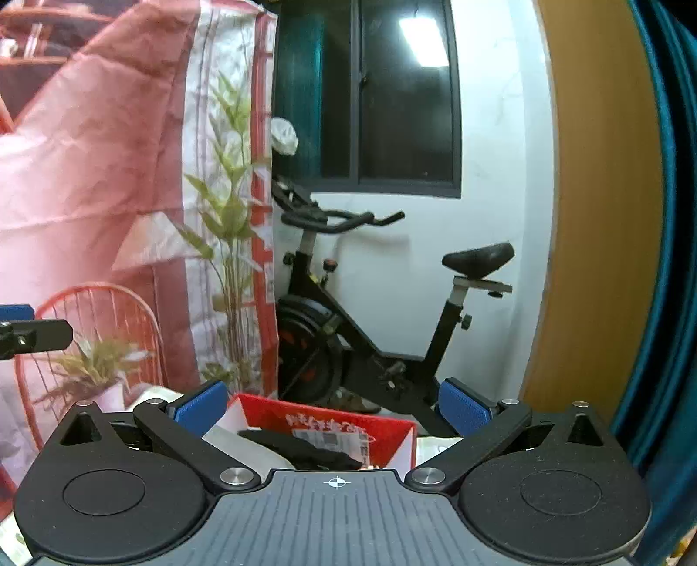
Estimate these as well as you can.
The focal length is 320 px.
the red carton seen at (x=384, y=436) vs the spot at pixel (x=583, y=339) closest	red carton seen at (x=384, y=436)
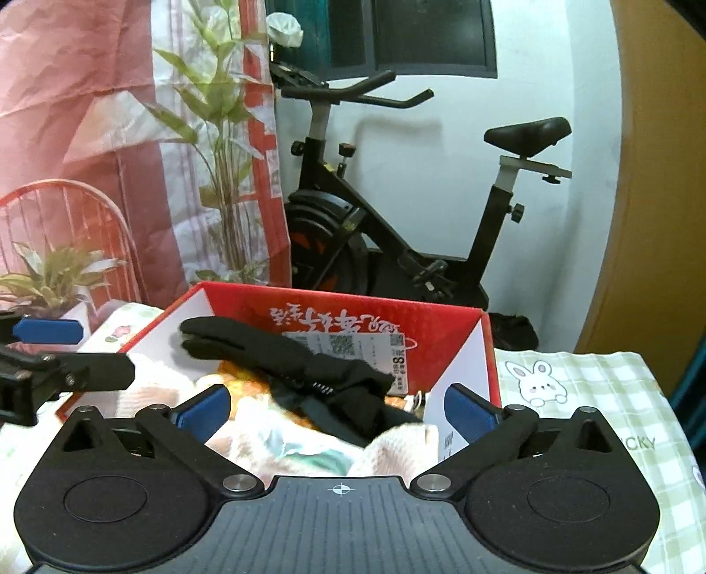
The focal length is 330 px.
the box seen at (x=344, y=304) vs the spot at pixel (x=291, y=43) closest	box seen at (x=344, y=304)
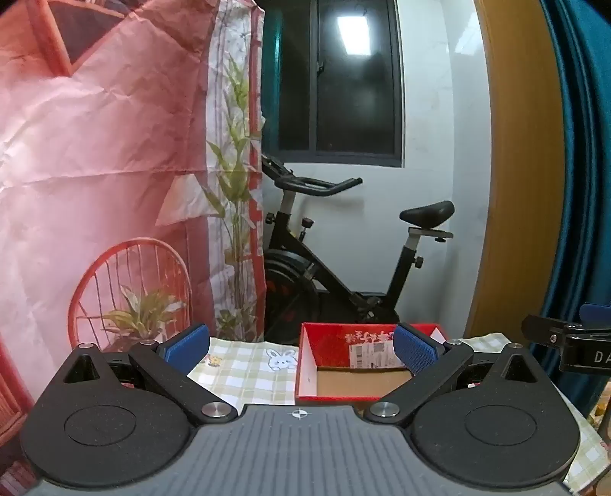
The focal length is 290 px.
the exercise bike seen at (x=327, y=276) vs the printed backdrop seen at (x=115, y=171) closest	printed backdrop
